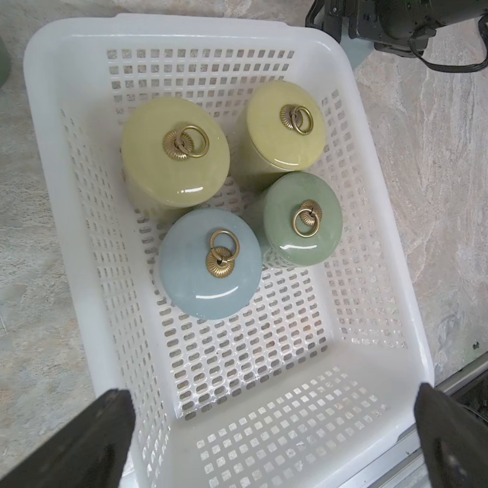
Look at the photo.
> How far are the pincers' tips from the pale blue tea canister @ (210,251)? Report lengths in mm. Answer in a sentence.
The gap between the jaw tips and the pale blue tea canister @ (210,251) is about 140 millimeters.
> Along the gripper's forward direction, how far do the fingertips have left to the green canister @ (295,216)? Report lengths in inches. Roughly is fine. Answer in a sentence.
Moving straight along its axis, the tool tip reaches the level of the green canister @ (295,216) after 7 inches.
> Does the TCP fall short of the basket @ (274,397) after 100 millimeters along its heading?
Yes
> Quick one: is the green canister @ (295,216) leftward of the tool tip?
No
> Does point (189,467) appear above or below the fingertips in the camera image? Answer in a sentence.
In the camera image, point (189,467) is below the fingertips.
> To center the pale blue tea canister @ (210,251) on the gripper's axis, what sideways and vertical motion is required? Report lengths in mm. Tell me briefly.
Move 49 millimeters left and 31 millimeters down.
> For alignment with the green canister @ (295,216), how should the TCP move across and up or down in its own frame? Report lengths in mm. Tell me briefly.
Shift 15 millimeters right and 27 millimeters down.
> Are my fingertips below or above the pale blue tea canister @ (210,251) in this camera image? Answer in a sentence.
In the camera image, the fingertips are below the pale blue tea canister @ (210,251).
